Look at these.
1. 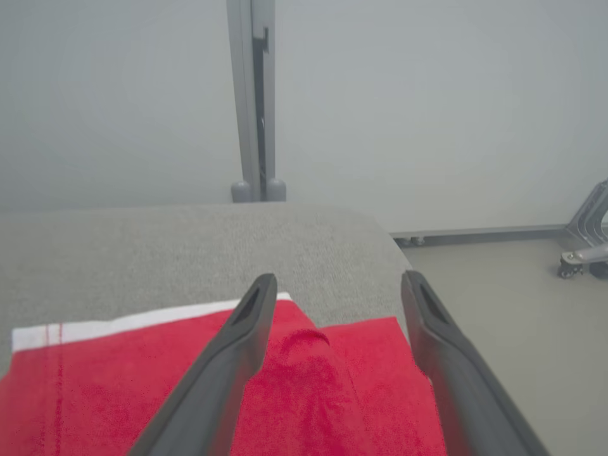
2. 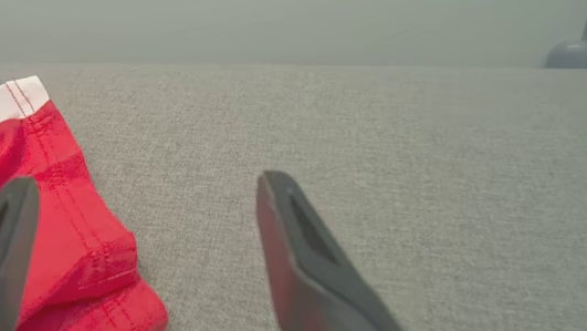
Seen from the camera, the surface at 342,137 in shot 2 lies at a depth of 28.4 cm.
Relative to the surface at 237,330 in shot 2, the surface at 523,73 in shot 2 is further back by 15.9 cm.
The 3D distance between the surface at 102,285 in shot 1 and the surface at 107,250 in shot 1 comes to 4.7 cm.
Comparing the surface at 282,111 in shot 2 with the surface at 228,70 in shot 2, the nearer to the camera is the surface at 282,111 in shot 2.
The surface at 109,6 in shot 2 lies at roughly 65.4 cm from the camera.
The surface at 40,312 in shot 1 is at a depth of 22.8 cm.
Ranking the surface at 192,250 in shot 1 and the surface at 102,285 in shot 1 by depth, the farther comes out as the surface at 192,250 in shot 1.
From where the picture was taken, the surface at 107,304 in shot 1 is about 23.7 cm away.
